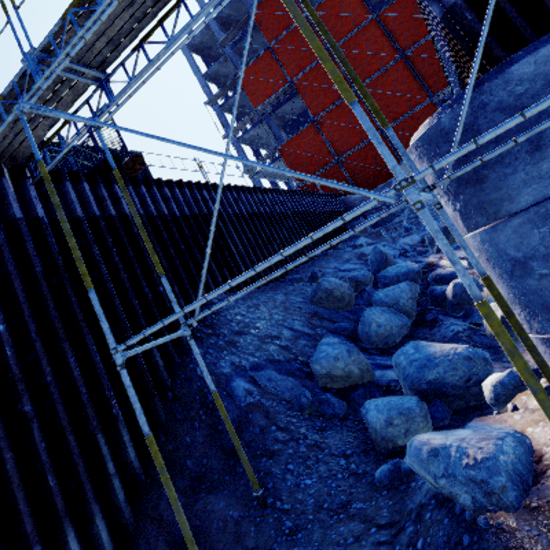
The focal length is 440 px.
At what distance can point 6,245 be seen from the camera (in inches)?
284

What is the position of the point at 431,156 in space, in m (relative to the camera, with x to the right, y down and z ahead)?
(2.12, -1.70, 6.33)

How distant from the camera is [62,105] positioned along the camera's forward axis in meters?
7.11

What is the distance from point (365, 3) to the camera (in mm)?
34884

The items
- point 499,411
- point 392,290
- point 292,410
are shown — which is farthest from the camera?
point 392,290

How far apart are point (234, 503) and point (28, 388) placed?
11.9ft

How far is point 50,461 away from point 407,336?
7972 mm

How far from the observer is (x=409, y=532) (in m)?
4.98

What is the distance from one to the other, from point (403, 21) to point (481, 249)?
3253cm

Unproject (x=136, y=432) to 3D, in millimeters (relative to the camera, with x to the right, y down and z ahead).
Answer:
(-2568, 2801, 8144)

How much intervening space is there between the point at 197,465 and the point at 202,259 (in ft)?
18.9

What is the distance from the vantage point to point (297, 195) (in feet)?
70.9

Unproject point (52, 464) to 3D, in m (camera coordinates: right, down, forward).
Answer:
(-3.37, 2.80, 6.61)

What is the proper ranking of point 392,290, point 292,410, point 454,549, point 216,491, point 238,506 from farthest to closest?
point 392,290, point 292,410, point 216,491, point 238,506, point 454,549

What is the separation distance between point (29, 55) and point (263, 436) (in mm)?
7210

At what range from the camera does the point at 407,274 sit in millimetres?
13856

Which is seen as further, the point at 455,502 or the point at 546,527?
the point at 455,502

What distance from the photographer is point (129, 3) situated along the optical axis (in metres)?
5.84

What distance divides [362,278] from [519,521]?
10227 mm

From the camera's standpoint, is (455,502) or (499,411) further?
(499,411)

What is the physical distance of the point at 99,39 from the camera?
6.18 m

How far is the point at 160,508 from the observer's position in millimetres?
7460

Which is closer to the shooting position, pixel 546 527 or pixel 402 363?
pixel 546 527
